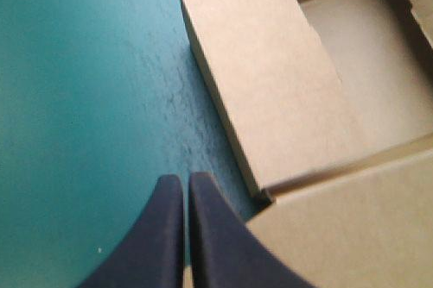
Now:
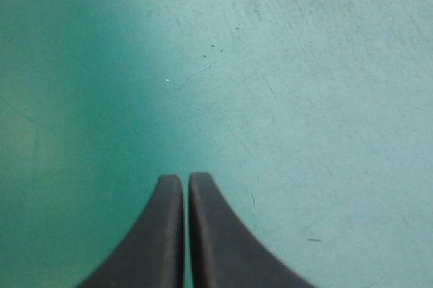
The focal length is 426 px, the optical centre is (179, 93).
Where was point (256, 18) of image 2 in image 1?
hidden
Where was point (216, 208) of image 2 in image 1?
on the gripper
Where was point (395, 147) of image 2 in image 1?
out of view
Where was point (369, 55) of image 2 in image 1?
hidden
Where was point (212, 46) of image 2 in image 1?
hidden
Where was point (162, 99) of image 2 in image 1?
hidden
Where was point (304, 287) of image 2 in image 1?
on the gripper
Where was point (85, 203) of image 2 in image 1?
out of view
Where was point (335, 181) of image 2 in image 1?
out of view
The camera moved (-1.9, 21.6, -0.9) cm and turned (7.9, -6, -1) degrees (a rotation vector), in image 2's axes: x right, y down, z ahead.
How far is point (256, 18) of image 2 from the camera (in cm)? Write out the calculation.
Match in image 1: hidden, so can't triangulate
Depth ~ 40.3 cm
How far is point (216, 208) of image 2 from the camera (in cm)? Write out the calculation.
Match in image 1: it moves with the camera, so can't triangulate
Depth ~ 9.5 cm
